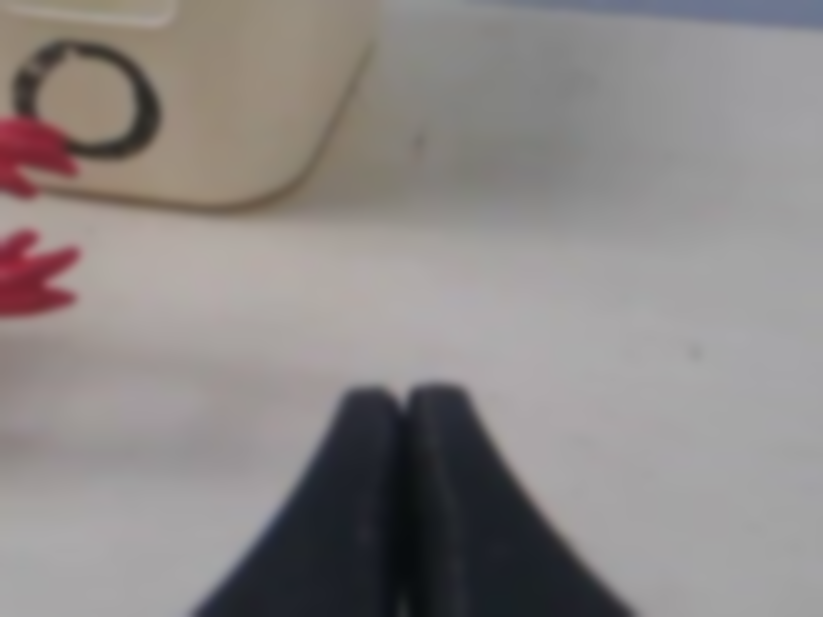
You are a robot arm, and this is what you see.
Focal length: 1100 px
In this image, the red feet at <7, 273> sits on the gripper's left.
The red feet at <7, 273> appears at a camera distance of 33.3 cm.
